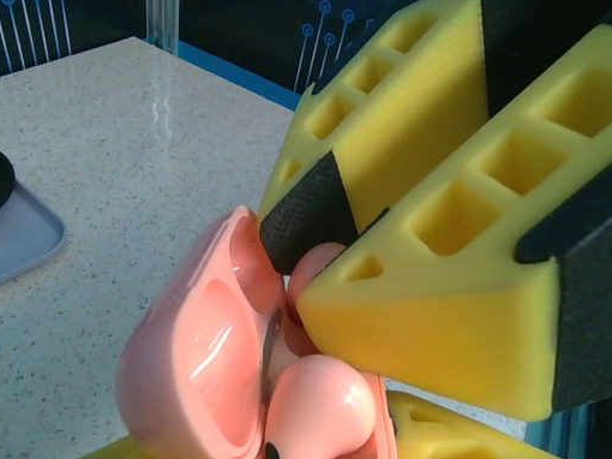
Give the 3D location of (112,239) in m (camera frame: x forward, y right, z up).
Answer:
(0.433, -0.179, -0.010)

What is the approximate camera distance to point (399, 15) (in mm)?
99

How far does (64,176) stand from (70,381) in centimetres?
24.0

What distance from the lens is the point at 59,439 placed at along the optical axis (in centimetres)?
29.7

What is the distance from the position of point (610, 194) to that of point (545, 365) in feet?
0.083

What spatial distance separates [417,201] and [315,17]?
0.668 meters

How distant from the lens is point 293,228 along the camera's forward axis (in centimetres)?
9.3

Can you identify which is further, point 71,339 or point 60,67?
point 60,67

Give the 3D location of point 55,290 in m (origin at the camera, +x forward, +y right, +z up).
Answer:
(0.380, -0.204, -0.050)

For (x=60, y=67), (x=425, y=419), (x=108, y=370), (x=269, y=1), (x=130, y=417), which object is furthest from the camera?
(x=269, y=1)

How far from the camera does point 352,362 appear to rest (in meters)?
0.078

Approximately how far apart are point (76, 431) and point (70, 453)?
0.014m

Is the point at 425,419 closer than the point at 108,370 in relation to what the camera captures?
Yes

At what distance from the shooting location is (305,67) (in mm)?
716

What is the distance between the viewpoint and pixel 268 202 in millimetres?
93

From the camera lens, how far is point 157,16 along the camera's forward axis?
2.497ft

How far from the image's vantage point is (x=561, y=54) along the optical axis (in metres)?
0.099

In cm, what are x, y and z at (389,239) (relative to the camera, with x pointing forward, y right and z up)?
(6.8, 1.2, -0.2)

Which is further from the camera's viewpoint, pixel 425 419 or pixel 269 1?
pixel 269 1

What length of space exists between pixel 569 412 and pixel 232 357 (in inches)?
17.44

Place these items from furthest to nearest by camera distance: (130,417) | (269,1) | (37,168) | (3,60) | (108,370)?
(269,1) → (3,60) → (37,168) → (108,370) → (130,417)

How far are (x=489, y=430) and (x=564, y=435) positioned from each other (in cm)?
39.8

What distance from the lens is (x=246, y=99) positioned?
0.680 m
